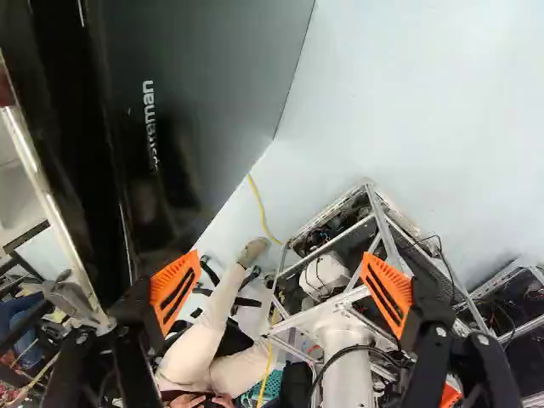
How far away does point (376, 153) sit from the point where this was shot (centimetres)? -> Estimated at 83.2 cm.
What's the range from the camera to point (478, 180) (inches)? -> Close to 32.3 in.
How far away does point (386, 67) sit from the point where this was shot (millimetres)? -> Estimated at 673 mm.
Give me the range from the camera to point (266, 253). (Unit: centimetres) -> Roughly 129.1 cm.
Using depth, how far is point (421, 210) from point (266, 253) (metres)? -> My estimate is 0.863 m.
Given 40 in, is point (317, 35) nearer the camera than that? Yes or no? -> Yes.
